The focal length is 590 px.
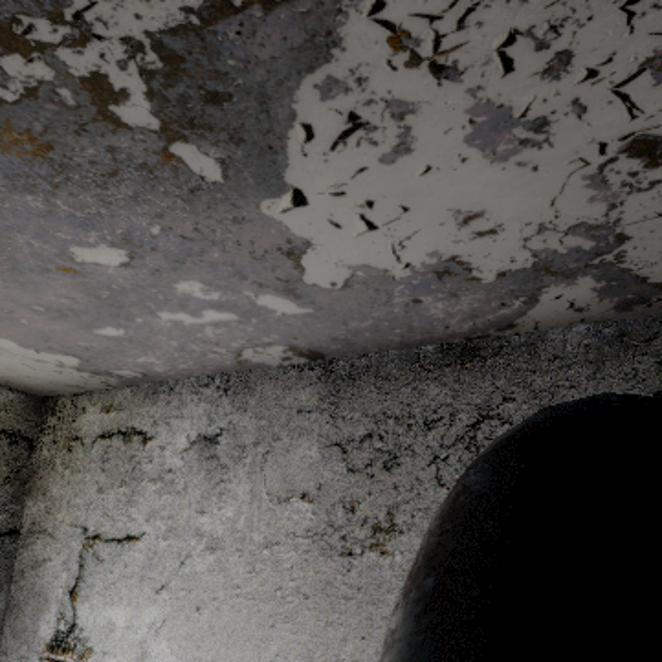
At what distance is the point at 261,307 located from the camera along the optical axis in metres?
4.53

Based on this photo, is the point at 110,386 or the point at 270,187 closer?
the point at 270,187

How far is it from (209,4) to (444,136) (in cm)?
115

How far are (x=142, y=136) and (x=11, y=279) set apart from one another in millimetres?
2108

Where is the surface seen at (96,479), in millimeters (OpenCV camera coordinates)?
(-2773, 1757, 6575)

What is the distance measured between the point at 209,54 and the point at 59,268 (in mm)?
2291

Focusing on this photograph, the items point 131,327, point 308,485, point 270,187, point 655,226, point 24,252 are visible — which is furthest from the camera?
point 308,485

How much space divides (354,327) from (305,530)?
1910 millimetres

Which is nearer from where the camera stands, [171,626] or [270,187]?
[270,187]

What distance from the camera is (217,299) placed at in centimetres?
441

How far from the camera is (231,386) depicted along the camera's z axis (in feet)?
20.1

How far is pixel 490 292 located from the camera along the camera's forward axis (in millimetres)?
4232

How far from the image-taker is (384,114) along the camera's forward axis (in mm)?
2573

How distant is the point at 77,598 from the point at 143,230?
188 inches

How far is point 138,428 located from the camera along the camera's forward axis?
6.54 m

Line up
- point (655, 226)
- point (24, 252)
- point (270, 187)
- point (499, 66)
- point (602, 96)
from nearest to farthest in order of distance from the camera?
1. point (499, 66)
2. point (602, 96)
3. point (270, 187)
4. point (655, 226)
5. point (24, 252)

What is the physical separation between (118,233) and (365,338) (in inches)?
93.6

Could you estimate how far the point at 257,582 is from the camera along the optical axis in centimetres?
524

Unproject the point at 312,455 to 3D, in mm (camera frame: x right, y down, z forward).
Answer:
(-192, 1181, 5432)

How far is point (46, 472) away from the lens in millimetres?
6999

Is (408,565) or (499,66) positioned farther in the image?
(408,565)

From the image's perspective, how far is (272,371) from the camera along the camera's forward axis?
5.95 metres

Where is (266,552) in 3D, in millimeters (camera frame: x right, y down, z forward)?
(-612, 2074, 5303)
